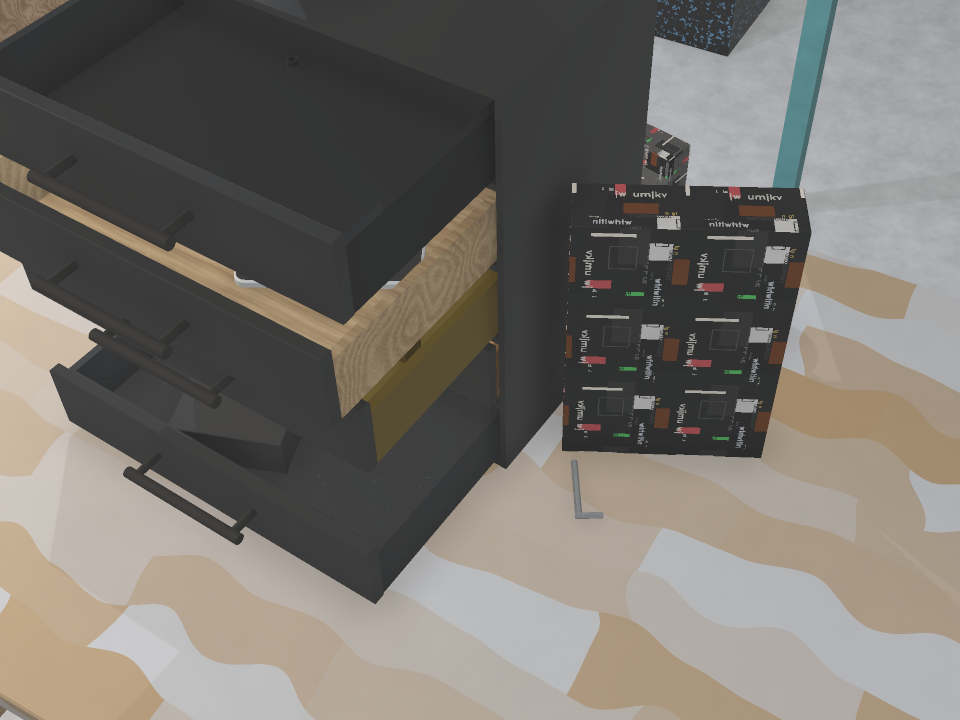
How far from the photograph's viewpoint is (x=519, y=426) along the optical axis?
3.895ft

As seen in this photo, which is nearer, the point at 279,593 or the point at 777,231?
the point at 777,231

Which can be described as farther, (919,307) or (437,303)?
(919,307)

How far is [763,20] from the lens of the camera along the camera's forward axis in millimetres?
3389

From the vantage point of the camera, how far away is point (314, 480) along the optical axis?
118.8 cm

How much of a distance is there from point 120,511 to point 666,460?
0.51 meters

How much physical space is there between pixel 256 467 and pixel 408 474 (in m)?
0.14

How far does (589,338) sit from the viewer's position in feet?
3.61

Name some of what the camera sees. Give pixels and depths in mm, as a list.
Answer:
- box (678, 315): 1073 mm

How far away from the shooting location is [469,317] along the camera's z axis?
3.359 ft

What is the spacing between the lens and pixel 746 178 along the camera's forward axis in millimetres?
2942

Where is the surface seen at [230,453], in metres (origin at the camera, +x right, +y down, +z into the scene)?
(-0.233, 0.087, 1.187)

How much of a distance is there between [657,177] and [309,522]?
0.50 metres

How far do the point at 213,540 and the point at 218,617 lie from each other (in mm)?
82

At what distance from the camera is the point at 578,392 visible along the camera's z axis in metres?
1.15

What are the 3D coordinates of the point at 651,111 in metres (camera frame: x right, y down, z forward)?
(0.422, -0.612, 3.125)

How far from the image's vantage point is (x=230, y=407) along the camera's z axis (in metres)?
1.19

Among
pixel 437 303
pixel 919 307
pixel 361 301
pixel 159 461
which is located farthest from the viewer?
pixel 919 307
